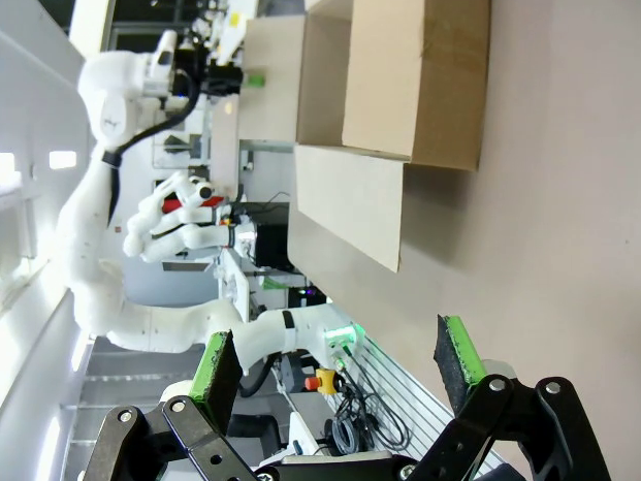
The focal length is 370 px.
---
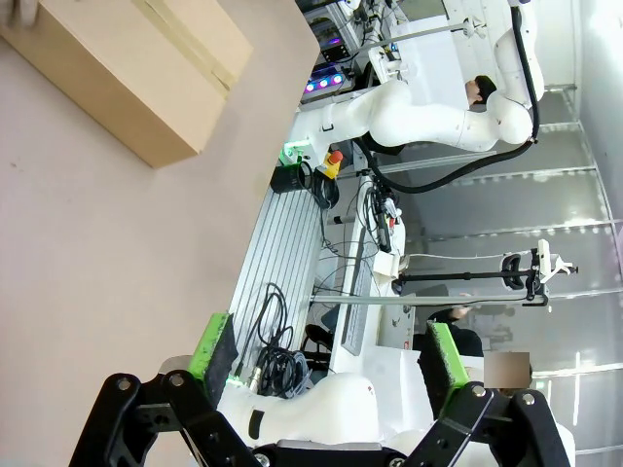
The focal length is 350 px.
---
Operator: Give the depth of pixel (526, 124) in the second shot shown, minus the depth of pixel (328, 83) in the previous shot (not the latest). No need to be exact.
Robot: 5 inches
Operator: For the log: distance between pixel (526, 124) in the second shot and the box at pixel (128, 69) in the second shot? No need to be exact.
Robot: 34 inches
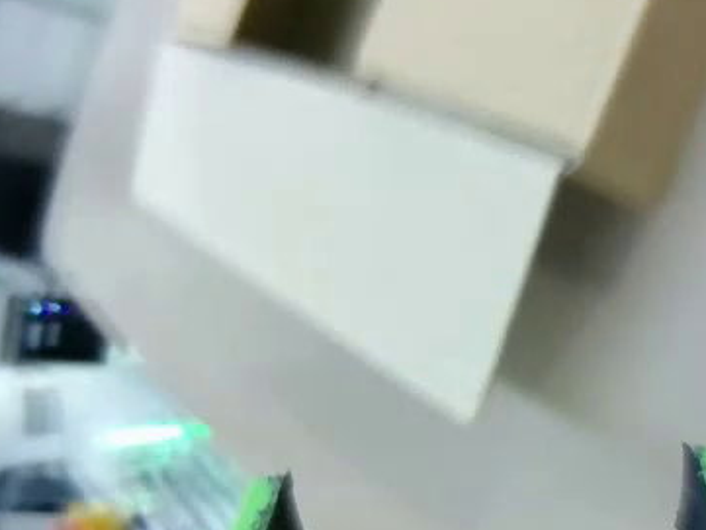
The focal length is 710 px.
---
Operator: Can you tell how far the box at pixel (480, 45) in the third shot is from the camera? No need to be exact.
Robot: 12 inches
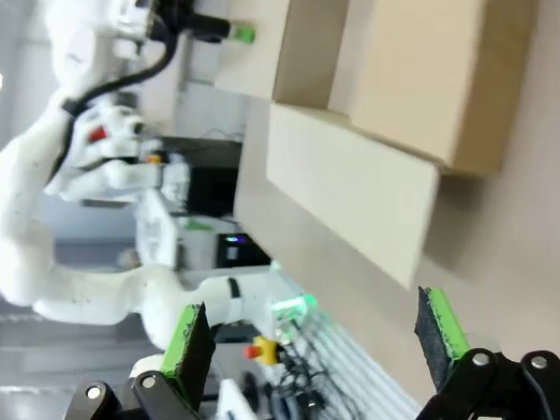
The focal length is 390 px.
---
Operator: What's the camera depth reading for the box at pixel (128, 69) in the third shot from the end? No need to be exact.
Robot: 13 inches
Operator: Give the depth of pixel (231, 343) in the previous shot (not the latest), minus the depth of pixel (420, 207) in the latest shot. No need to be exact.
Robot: 9 inches
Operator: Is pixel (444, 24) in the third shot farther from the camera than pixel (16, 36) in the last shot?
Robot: no
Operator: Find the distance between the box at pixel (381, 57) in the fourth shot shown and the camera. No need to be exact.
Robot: 15 inches
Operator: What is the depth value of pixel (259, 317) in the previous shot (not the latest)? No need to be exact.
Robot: 22 inches
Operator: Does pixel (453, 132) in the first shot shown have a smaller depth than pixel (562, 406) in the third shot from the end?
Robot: yes
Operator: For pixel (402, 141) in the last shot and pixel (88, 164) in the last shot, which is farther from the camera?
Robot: pixel (88, 164) in the last shot
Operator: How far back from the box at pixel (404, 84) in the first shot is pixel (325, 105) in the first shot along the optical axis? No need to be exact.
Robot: 11 inches
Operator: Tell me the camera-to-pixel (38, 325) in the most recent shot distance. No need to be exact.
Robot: 129 inches
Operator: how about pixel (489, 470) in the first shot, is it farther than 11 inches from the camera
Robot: yes
